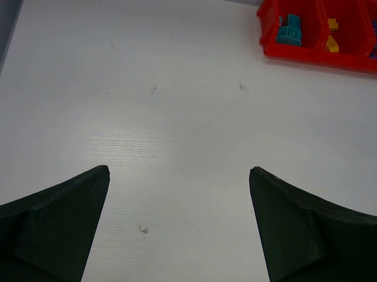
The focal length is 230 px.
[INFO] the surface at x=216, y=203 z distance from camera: 0.418 m
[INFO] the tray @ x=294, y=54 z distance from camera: 0.522 m
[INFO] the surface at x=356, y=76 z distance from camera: 0.579 m
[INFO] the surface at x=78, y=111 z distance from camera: 0.430 m
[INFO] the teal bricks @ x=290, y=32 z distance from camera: 0.529 m
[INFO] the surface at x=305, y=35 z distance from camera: 0.552 m
